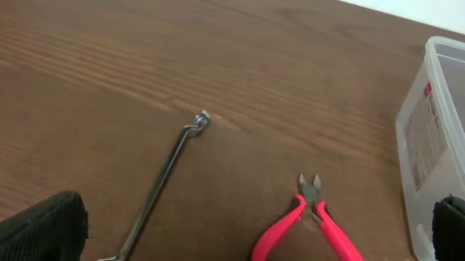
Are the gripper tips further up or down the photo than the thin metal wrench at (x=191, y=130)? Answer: down
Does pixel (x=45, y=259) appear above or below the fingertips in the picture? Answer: below
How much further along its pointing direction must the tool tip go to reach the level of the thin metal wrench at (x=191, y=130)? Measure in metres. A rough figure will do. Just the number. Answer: 0.19
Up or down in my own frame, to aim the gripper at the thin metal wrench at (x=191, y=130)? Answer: down
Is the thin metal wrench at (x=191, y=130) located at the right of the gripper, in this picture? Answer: no
